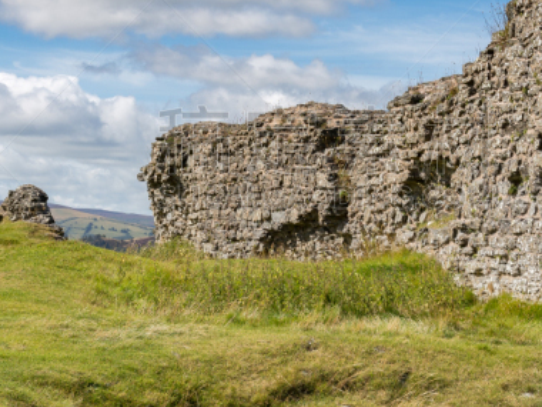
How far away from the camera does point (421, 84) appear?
17927mm

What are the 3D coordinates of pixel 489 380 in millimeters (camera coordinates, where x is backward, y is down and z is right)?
(-8526, 1968, 2444)

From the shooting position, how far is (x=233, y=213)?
2287 centimetres

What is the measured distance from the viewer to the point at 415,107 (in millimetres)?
17522

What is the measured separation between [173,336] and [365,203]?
1044 centimetres

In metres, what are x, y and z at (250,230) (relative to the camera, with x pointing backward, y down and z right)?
(-22.35, 0.77, -0.58)

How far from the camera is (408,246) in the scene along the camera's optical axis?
17045mm

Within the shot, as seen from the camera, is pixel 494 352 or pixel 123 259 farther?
pixel 123 259

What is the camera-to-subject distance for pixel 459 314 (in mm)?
11920

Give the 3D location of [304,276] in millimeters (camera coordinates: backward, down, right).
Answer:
(-13899, 1301, 615)

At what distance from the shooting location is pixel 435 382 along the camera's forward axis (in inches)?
333

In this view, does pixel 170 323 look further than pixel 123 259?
No

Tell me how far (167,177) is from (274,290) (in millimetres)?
13305

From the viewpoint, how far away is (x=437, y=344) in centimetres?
965

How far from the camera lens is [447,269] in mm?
14609

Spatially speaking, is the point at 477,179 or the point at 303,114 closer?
the point at 477,179

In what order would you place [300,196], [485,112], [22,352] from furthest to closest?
[300,196], [485,112], [22,352]

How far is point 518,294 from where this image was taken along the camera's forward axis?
12162 mm

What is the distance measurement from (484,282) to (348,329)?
12.4ft

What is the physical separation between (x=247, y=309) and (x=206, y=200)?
12.2m

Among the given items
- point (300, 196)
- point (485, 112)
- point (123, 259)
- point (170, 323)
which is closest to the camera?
point (170, 323)

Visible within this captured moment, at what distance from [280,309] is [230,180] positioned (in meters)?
11.2

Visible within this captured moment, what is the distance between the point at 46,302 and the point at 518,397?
7707mm
